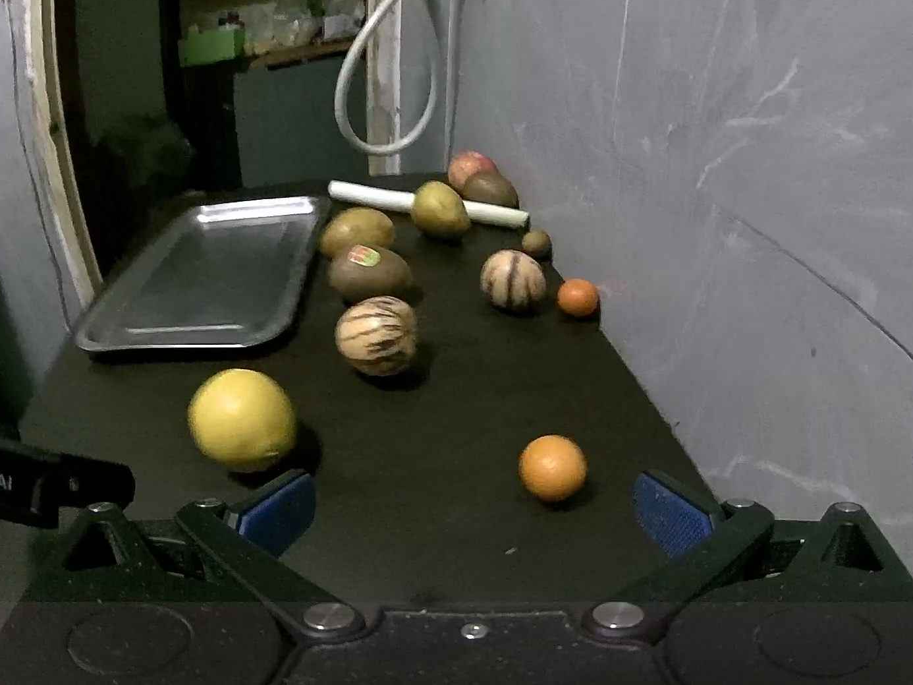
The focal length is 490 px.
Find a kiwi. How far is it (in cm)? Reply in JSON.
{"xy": [364, 273], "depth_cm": 37.1}
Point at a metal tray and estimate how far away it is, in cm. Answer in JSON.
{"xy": [222, 279], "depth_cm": 43.0}
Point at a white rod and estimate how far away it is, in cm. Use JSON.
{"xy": [342, 193], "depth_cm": 56.8}
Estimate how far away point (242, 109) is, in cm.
106.6
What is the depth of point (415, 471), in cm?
27.2
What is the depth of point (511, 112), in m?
0.54
